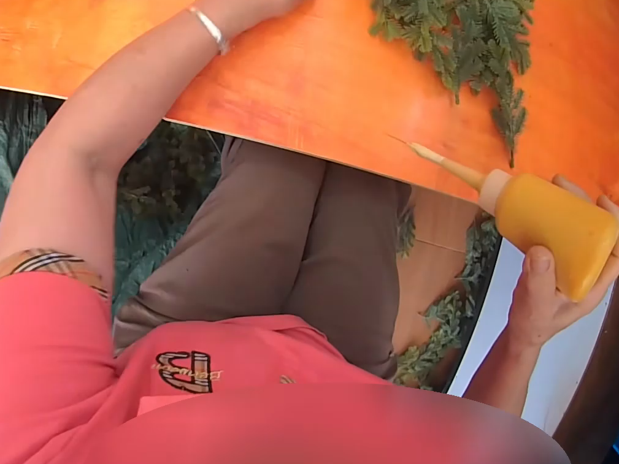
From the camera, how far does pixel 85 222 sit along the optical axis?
211 mm

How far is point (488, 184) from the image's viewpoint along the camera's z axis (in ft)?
0.777

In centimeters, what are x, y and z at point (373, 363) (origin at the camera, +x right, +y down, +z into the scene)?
(8.4, 15.6, 43.5)

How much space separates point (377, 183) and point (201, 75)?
21.2 cm

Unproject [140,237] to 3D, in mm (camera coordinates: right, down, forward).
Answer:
(-322, 15, 677)

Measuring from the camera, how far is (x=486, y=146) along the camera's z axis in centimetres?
36.7

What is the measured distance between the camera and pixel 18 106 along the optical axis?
1.409 feet

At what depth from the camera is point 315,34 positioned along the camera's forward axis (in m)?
0.330

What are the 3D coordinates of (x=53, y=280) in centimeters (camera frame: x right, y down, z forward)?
(-13.7, 3.0, 17.2)

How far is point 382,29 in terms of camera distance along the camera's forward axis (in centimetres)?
33.1

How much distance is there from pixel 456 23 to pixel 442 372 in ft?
2.671

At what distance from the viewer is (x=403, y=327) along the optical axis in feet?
3.064

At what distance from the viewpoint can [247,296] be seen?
41.7 cm

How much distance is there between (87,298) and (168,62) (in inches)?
7.11

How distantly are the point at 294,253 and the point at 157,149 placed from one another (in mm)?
485

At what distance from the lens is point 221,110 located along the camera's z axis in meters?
0.324

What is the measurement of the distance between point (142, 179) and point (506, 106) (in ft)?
2.114
